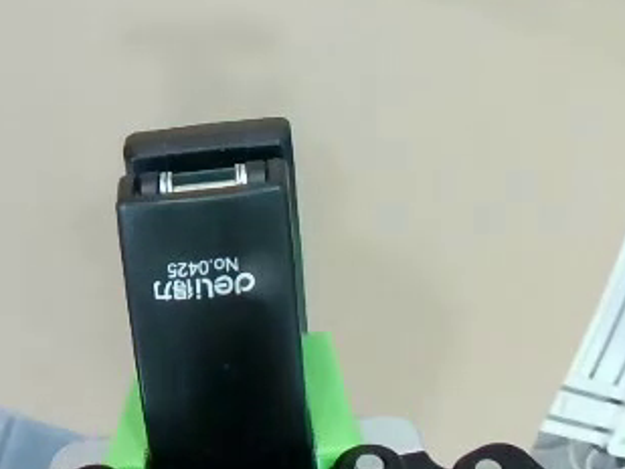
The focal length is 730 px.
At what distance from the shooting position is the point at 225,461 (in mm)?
119

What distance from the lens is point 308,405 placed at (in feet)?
0.40

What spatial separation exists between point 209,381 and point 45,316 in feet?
1.15

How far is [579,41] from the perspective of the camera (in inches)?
16.31

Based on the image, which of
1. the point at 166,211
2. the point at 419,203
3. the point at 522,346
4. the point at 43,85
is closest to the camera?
the point at 166,211

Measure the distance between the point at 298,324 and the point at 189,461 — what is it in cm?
3.0

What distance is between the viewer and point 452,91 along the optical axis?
0.42 metres

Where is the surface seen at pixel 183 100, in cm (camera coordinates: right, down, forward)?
(-7.2, -7.6, 40.5)

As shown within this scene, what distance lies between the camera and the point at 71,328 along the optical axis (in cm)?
43.5

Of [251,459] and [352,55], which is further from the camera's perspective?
[352,55]

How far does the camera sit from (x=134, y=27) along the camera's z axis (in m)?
0.39

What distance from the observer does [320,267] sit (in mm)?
436

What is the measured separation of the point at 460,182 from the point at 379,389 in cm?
13.8

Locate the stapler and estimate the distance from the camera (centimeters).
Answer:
(211, 290), 11.4 centimeters

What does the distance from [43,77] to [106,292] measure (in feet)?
0.44

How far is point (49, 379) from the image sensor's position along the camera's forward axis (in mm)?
442

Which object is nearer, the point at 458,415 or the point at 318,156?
the point at 318,156

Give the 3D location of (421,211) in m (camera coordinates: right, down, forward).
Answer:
(0.065, -0.013, 0.432)
